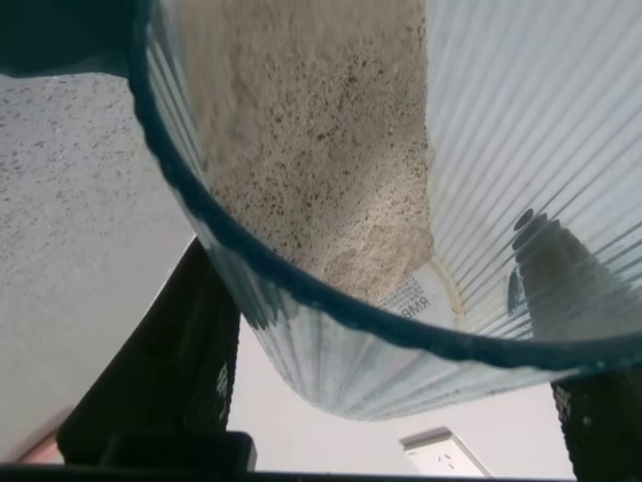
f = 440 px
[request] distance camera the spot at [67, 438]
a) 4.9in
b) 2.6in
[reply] b
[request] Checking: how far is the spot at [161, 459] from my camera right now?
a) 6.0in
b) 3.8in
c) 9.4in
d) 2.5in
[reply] d
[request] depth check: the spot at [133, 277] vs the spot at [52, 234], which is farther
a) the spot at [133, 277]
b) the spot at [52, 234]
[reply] a
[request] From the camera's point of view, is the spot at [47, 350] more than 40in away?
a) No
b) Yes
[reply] a
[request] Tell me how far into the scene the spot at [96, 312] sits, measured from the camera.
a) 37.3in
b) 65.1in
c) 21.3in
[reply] c
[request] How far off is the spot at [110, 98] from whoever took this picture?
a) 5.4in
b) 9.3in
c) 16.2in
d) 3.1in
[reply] b
